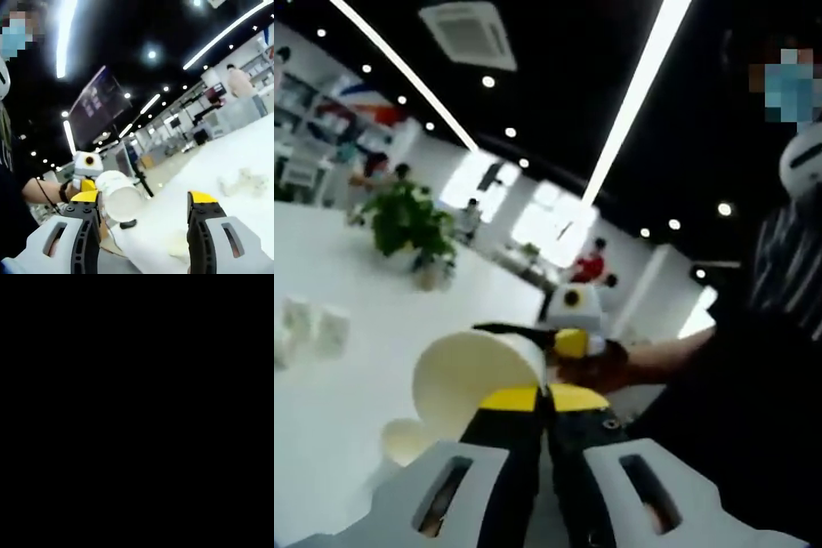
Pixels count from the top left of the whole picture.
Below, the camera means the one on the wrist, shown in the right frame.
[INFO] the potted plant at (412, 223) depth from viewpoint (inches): 26.6
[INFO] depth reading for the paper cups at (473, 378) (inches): 4.0
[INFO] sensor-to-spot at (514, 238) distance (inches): 210.2
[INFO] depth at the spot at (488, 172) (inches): 85.6
